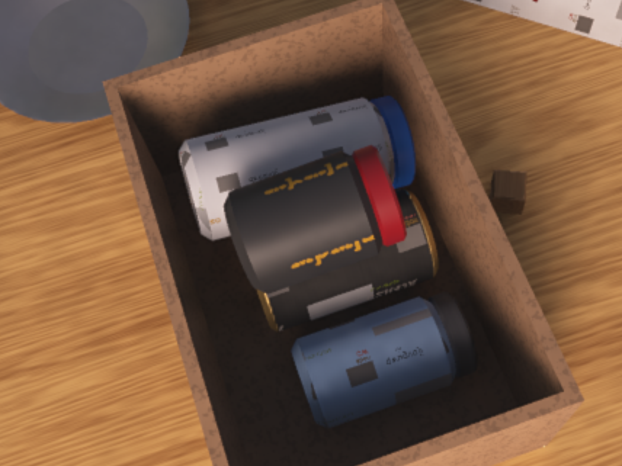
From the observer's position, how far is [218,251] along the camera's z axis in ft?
2.09

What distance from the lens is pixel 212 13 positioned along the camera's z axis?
73.8 cm

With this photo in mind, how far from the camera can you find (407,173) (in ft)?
1.86

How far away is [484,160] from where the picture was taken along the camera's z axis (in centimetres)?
65.4

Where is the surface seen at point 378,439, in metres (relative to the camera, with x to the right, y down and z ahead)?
(0.046, 0.139, 0.565)

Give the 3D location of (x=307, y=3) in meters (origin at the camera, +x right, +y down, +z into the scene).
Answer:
(-0.003, -0.194, 0.735)

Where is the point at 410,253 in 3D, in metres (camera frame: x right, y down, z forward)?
(0.066, 0.014, 0.560)

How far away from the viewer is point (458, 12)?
0.72m

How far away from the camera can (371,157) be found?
493 mm

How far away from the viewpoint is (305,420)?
0.57 m

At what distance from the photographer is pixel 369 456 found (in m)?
0.56

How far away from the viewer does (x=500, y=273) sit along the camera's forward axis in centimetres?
50.1
